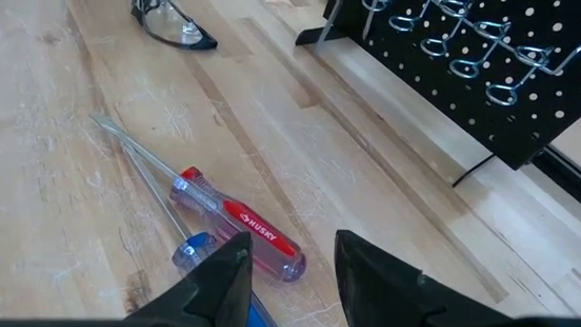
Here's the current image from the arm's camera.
gap between jaw tips and the peg board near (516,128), in centimeters?
32.3 centimetres
